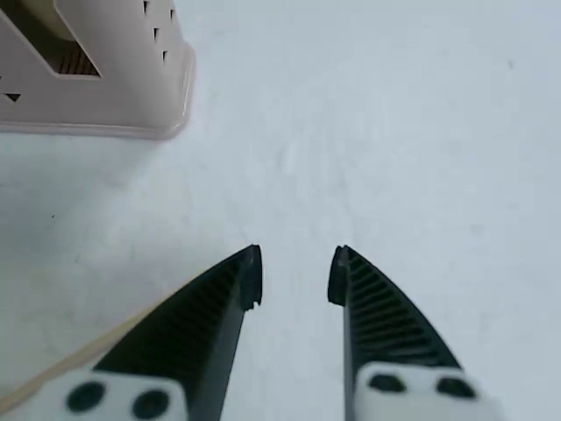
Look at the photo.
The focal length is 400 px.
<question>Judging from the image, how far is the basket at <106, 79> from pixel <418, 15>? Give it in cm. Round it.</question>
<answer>21 cm</answer>
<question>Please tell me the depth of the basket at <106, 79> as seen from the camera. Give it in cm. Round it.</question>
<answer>19 cm</answer>
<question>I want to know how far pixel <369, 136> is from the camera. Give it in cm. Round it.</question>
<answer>24 cm</answer>
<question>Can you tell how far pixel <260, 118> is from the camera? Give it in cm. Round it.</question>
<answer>25 cm</answer>
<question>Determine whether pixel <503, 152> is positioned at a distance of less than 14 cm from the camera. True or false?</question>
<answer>false</answer>
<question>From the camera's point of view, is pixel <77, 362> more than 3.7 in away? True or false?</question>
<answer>true</answer>
